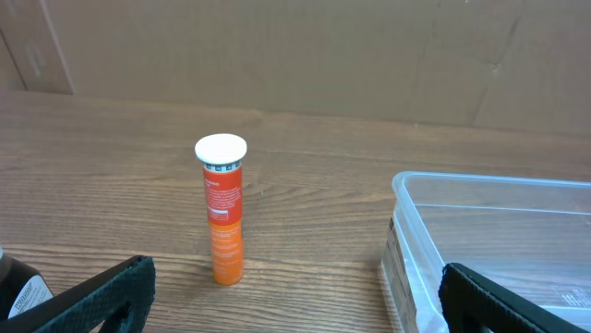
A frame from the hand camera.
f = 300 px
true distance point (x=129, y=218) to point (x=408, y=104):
52 cm.
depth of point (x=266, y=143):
49 cm.
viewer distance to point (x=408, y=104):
59 cm.
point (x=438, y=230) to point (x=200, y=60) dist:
48 cm.
